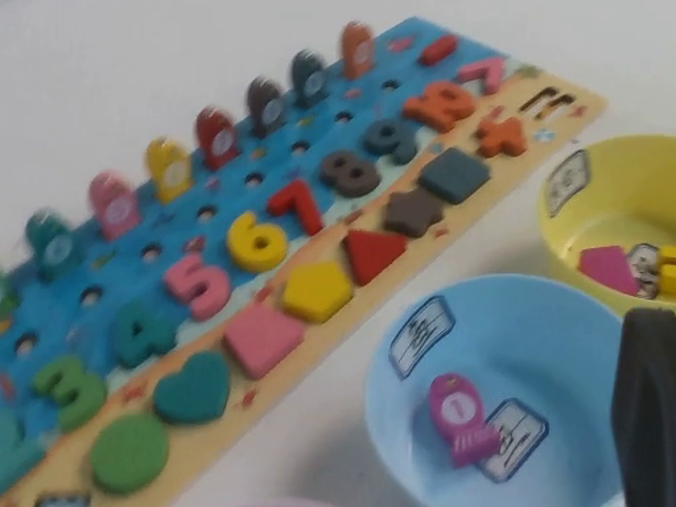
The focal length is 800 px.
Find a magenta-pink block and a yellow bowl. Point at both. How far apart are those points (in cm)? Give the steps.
Magenta-pink block: at (259, 336), depth ≈ 41.8 cm
Yellow bowl: at (633, 190), depth ≈ 45.6 cm
Difference in the image plane ≈ 21.9 cm
Depth difference = 45.6 - 41.8 = 3.8 cm
Straight-line distance = sqrt(difference in the image plane^2 + depth difference^2) = sqrt(21.9^2 + 3.8^2) = 22.2 cm
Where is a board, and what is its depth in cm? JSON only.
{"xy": [506, 114], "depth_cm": 54.7}
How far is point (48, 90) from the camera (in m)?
0.633
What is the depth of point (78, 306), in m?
0.450
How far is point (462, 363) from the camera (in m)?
0.383
